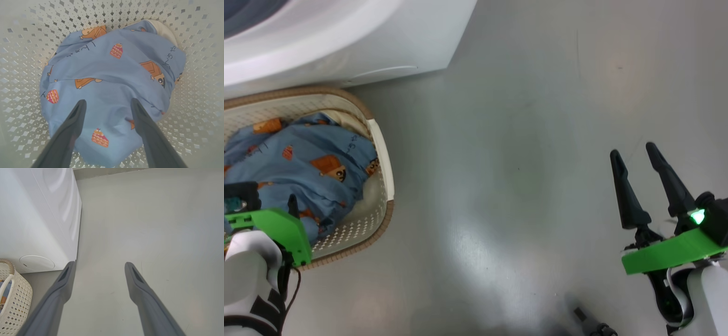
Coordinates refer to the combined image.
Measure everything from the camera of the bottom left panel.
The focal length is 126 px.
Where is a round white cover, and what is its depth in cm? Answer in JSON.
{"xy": [37, 263], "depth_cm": 39.4}
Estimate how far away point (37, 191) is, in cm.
24.2
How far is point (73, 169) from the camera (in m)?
0.848
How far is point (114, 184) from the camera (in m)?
0.777
